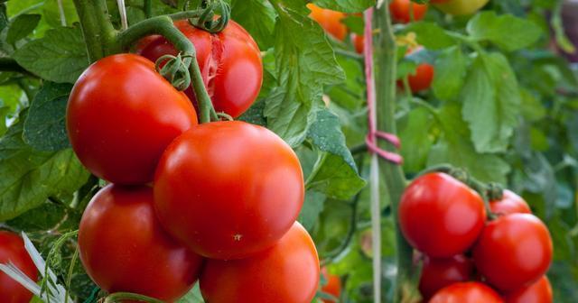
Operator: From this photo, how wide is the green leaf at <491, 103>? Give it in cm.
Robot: Around 6 cm across.
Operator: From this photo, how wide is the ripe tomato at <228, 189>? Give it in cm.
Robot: Around 7 cm across.
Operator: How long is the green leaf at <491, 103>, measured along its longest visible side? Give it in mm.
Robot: Probably 100 mm.
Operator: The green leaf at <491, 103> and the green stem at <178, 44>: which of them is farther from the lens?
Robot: The green leaf lies farther out.
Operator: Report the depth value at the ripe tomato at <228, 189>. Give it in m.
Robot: Maybe 0.56 m.
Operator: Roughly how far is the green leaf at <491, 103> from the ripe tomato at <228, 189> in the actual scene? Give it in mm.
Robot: Estimated: 699 mm.
